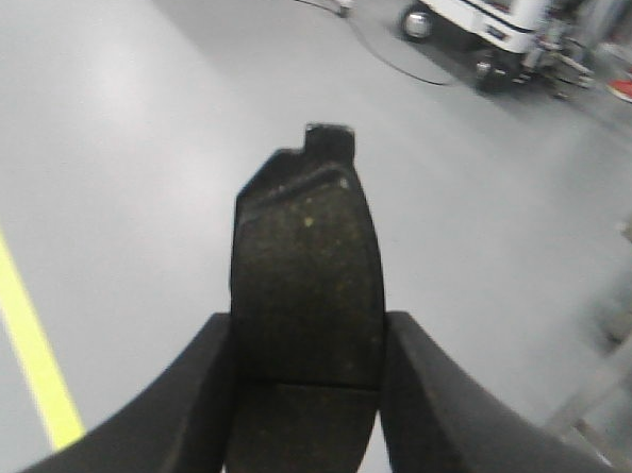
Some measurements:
Query: Is it the case that point x=42, y=110 lies farther from the camera than point x=245, y=89?
Result: nope
Query: Based on this photo, what's the distance between point x=59, y=281 and point x=67, y=32?
Result: about 1.35 m
Query: What distance is point x=59, y=281 from the camera at?
Result: about 1.31 m
Query: Point x=520, y=123 is how far from the camera?
Result: about 2.38 m
Query: Tell me how far into the scene point x=454, y=306 sits, measured from the camera.
Result: about 1.53 m
Query: If I drew a straight line from point x=245, y=89 to point x=454, y=306, how long would it be?
Result: about 1.22 m
Query: Distance of point x=79, y=31 from the lens?
Result: about 2.19 m
